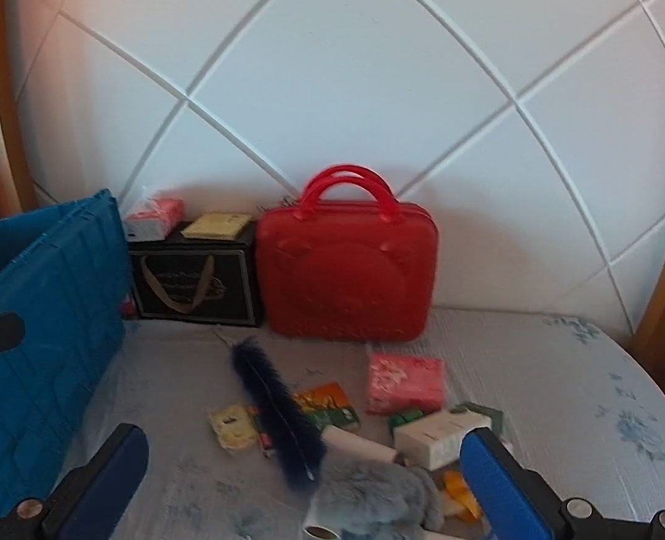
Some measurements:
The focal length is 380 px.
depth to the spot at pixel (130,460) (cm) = 8.7
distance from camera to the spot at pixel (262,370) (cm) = 58.3
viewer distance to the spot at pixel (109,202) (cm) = 57.6
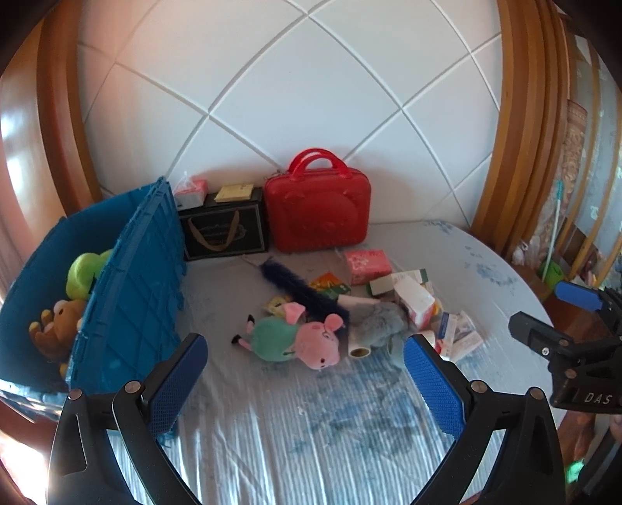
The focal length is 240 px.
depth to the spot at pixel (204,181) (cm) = 67.4
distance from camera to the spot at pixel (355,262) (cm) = 63.3
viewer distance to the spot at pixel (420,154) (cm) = 72.9
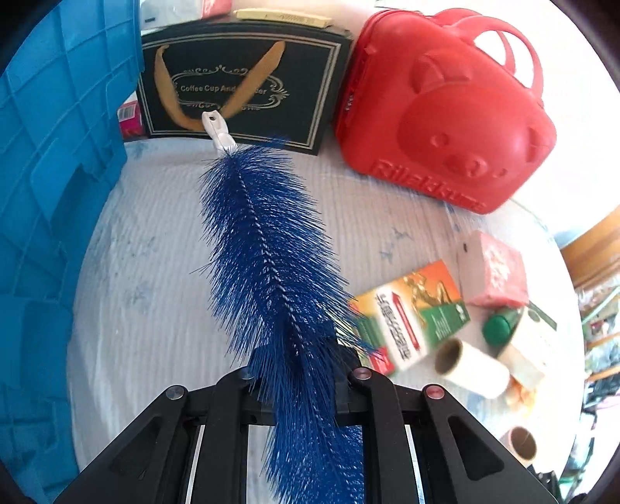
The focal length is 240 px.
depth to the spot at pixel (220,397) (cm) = 6.4
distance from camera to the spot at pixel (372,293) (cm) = 22.3
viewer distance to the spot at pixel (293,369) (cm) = 7.9
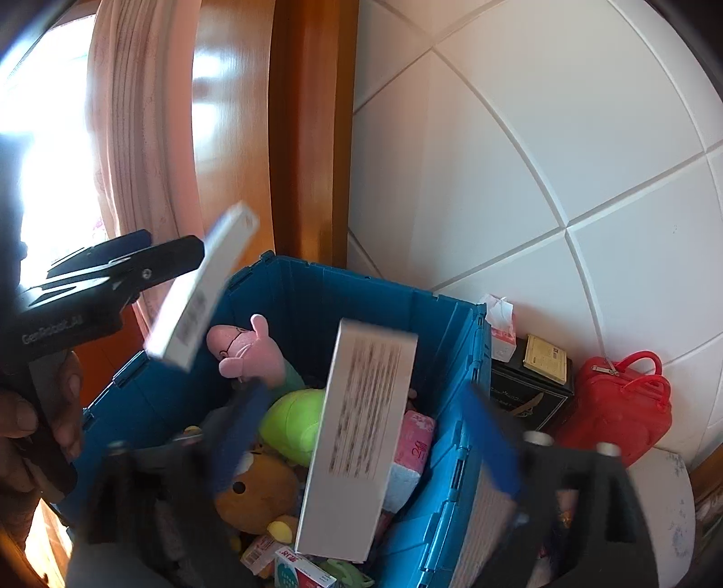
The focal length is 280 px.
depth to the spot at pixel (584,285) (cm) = 41.8
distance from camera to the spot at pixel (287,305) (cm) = 55.3
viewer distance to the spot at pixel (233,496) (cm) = 22.2
